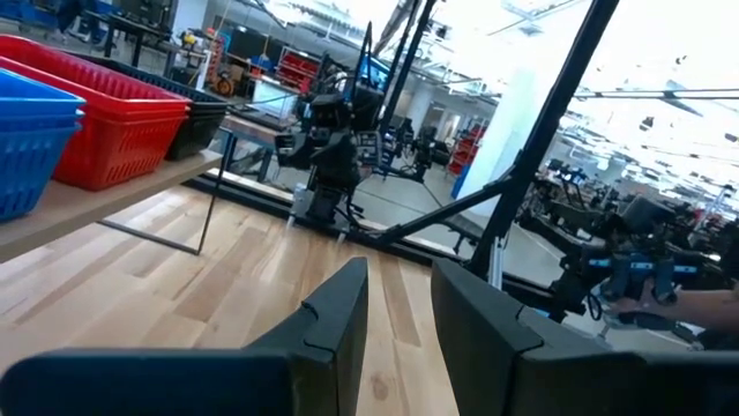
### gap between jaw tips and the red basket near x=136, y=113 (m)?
It's 0.247 m.

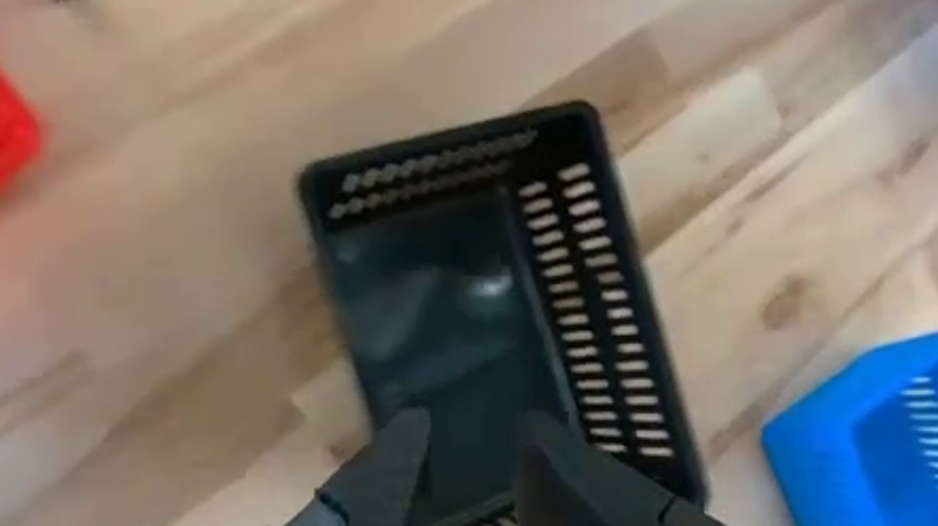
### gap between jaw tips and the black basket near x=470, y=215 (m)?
It's 0.188 m.

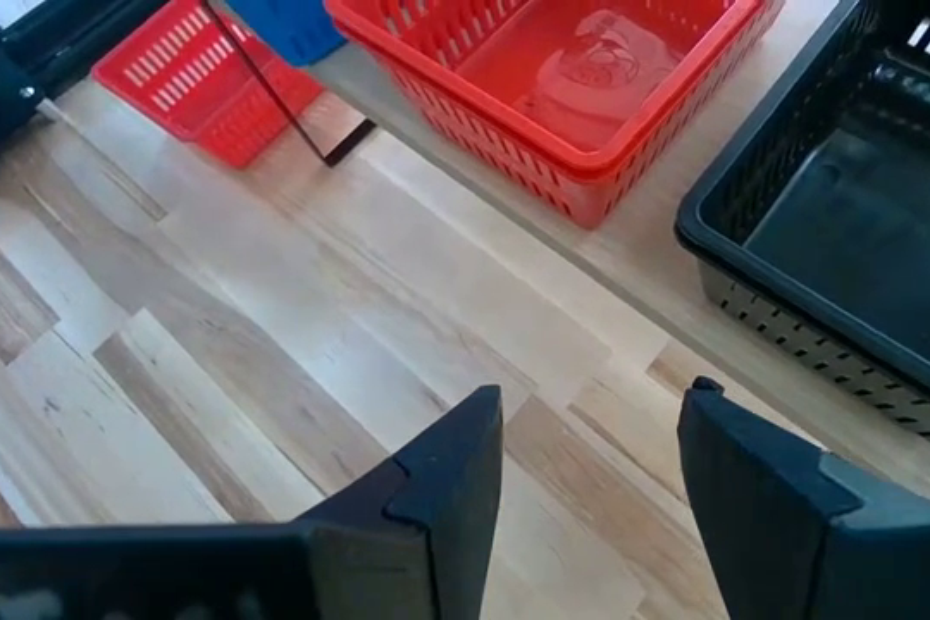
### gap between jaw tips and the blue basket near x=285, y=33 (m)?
It's 0.221 m.

